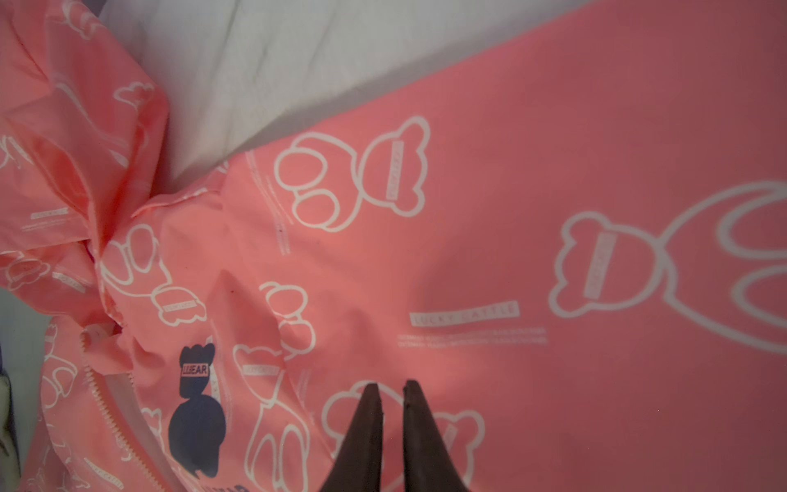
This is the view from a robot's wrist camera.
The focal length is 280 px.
Across and up/down, how far is the dark bear logo seen at x=196, y=408 from where the TCP is pointing? In m, please. Digits only. Positive means left and down. Answer: (0.109, 0.059)
How far should the end effector advance along its axis to be level with the dark bear logo seen at x=196, y=408? In m, please. Digits only. Answer: 0.036
